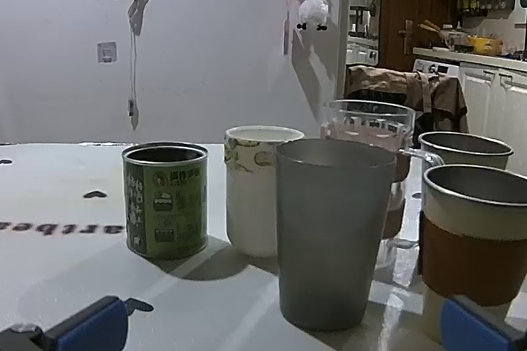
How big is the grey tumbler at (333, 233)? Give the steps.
Real size ~ 12.7 cm
Edges: (331, 331), (336, 139)
Size in the image = sqrt((336 - 331)**2 + (331 - 139)**2) = 192 px
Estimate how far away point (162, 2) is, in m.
1.229
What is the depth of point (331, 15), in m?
1.290
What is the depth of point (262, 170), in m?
0.366
